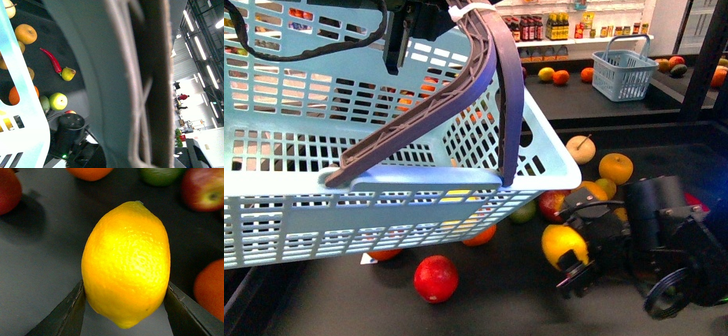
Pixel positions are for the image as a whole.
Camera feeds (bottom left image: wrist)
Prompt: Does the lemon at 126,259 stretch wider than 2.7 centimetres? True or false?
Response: true

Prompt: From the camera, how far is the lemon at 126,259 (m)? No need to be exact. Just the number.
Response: 0.07

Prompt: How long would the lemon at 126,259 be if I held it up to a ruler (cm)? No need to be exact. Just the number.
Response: 8

